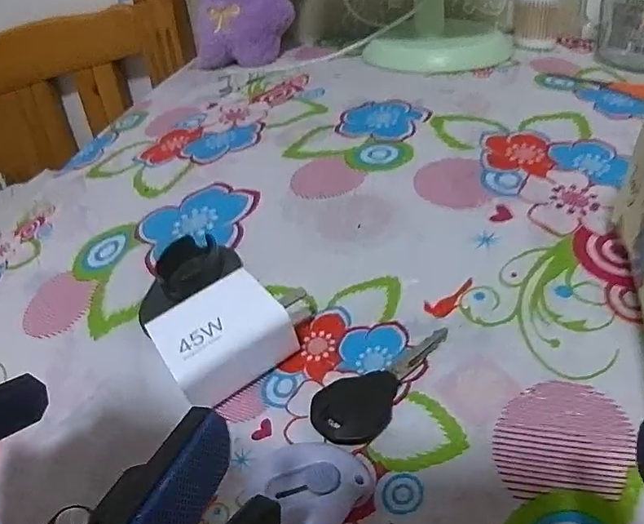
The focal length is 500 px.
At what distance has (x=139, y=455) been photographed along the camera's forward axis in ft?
0.649

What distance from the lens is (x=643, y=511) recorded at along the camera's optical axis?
135 millimetres

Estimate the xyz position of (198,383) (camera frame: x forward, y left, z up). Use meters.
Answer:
(0.198, 0.052, -0.048)

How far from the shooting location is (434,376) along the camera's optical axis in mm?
203

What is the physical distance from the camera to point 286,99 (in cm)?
48.0

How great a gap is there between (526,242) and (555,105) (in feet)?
0.676

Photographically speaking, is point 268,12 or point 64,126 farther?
point 64,126

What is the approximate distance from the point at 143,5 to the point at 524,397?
2.331 feet

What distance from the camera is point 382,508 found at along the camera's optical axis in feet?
0.534

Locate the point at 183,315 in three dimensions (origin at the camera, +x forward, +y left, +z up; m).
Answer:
(0.221, 0.063, -0.023)

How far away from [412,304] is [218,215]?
0.505 feet

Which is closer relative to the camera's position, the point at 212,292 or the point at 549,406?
the point at 549,406

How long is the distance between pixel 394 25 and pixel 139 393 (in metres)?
0.509

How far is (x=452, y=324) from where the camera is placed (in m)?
0.223

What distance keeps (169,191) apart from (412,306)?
222 millimetres

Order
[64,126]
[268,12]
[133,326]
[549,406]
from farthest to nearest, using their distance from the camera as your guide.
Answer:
1. [64,126]
2. [268,12]
3. [133,326]
4. [549,406]

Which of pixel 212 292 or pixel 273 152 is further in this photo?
pixel 273 152

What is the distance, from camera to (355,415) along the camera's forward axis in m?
0.189

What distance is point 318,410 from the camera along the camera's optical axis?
19.5 centimetres

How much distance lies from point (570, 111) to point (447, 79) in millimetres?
132

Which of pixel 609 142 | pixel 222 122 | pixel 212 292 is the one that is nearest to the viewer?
pixel 212 292

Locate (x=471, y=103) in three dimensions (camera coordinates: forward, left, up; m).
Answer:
(0.413, -0.127, 0.141)

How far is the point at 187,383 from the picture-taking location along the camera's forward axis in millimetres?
195
